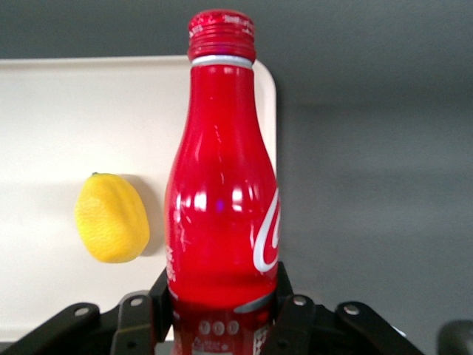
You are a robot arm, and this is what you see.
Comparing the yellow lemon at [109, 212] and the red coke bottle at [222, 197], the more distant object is the yellow lemon.
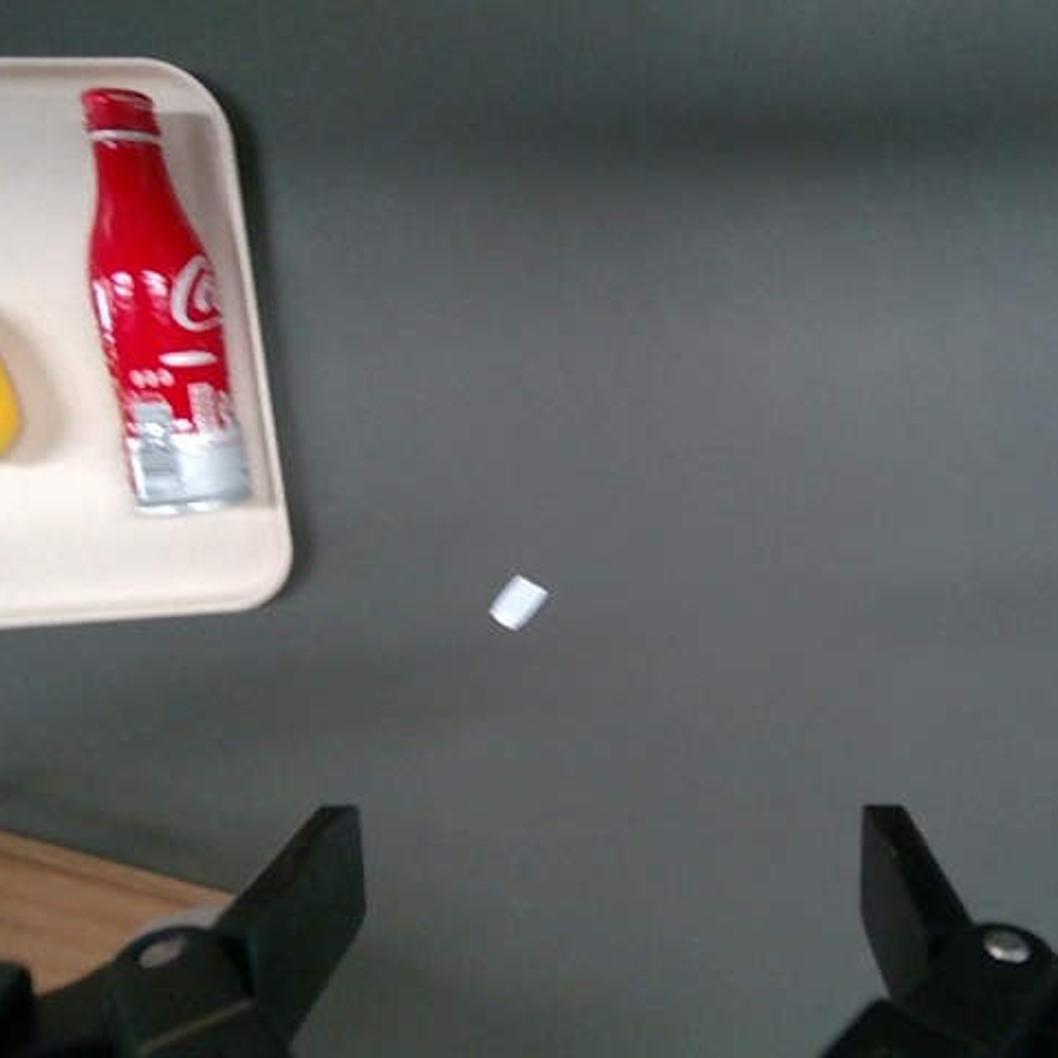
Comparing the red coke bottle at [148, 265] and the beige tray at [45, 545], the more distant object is the beige tray.
